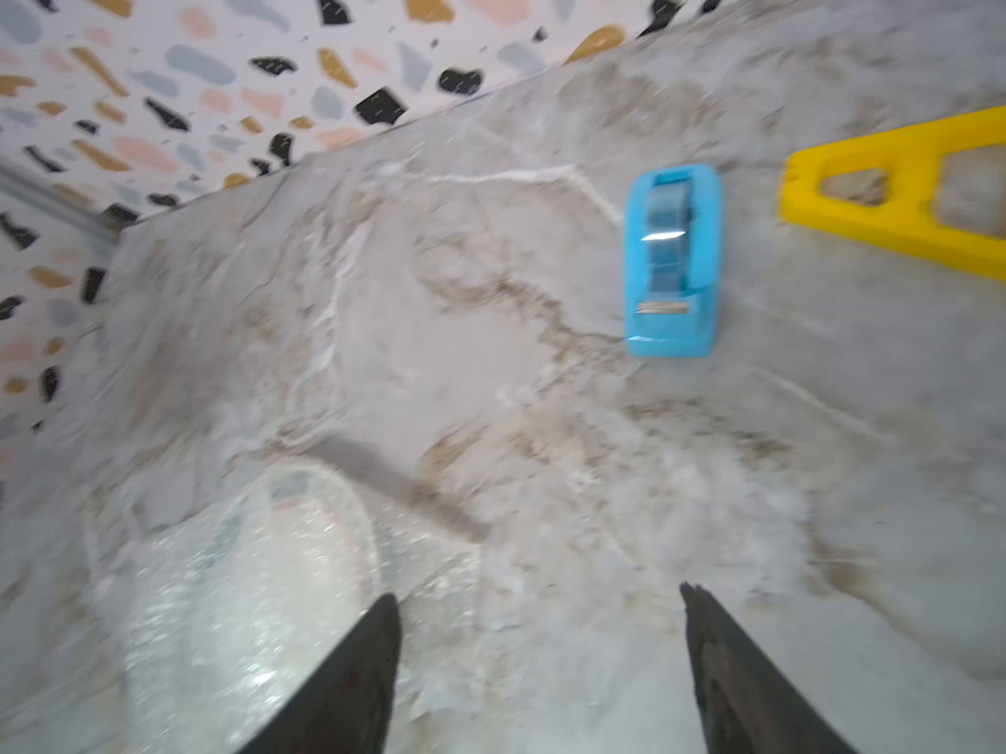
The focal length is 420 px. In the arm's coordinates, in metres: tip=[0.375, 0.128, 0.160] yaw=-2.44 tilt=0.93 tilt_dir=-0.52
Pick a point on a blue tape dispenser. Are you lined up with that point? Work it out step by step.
Blue tape dispenser: at (673, 215)
Spot straight below the gripper: (663, 585)
Offset right in the picture ≈ 0.030 m
Offset up in the picture ≈ 0.170 m
Picture right, in the arm's axes = (cos(yaw), sin(yaw)) = (cos(-2.44), sin(-2.44)) = (-0.764, -0.645)
Picture up, in the arm's axes = (-sin(yaw), cos(yaw)) = (0.645, -0.764)
Move = offset right × picture right + offset up × picture up = 0.030 × (-0.764, -0.645) + 0.170 × (0.645, -0.764) = (0.087, -0.149) m
Target = tip + move = (0.375, 0.128) + (0.087, -0.149) = (0.462, -0.021) m
Length of the move = √(0.087² + (-0.149)²) = 0.173 m
Lined up (within 0.02 m)? 0.173 ≥ 0.02, so no
